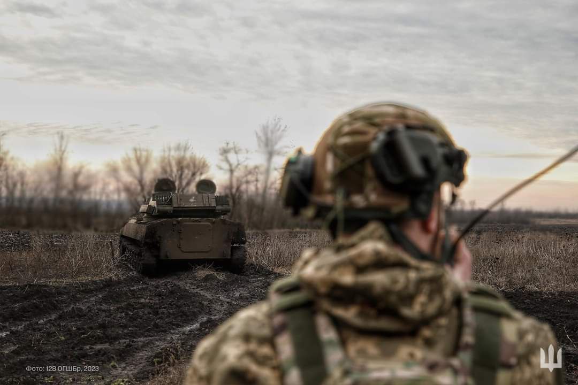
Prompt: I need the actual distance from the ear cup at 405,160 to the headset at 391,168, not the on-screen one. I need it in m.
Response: Approx. 0.046 m.

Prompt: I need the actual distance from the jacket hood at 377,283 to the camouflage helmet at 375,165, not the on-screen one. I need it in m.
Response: Approx. 0.217 m.

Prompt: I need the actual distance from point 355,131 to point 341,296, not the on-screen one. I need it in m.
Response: Approx. 0.317 m.

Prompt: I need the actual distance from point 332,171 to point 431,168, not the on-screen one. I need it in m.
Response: Approx. 0.160 m.

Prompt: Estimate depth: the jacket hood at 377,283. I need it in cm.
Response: Approx. 139.7 cm.

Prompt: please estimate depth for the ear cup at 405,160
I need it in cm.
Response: Approx. 150.4 cm.

